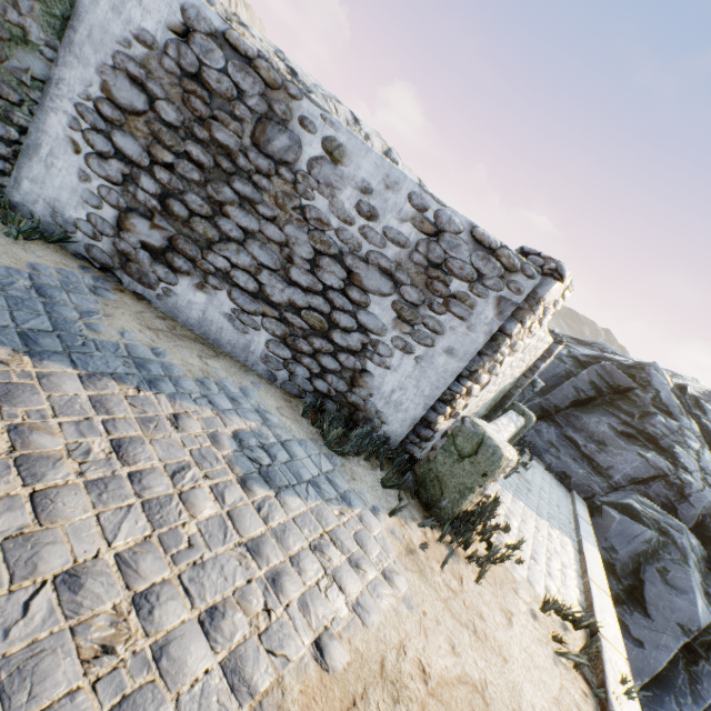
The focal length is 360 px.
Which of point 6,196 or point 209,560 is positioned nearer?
point 209,560

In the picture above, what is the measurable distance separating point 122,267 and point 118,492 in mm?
3049

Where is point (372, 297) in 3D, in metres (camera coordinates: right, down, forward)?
(0.21, -0.70, 4.25)

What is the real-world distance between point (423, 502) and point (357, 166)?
398cm

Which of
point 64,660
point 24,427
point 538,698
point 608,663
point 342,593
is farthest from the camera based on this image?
point 608,663

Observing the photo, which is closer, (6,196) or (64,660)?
(64,660)

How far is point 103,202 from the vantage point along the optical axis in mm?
4000

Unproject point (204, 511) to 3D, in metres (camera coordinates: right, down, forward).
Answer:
(-1.04, 1.08, 2.45)

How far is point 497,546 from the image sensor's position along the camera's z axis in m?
4.31

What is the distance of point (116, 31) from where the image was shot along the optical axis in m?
3.53

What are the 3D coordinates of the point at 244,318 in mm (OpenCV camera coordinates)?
(-1352, -455, 4348)

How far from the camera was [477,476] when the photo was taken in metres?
4.06

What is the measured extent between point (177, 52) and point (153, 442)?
3.82m

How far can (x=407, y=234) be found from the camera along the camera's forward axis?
13.2 feet

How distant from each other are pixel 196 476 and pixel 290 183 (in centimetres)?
309

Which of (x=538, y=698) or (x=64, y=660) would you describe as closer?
(x=64, y=660)

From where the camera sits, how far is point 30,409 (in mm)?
2279

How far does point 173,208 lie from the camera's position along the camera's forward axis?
4.00 m

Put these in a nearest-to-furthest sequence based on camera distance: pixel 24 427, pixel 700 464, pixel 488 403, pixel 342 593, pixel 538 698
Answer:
pixel 24 427, pixel 342 593, pixel 538 698, pixel 488 403, pixel 700 464

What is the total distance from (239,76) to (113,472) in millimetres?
3867

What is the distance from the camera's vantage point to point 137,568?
1.92 metres

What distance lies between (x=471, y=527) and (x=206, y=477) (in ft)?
10.2

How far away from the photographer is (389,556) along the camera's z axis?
3.24 m
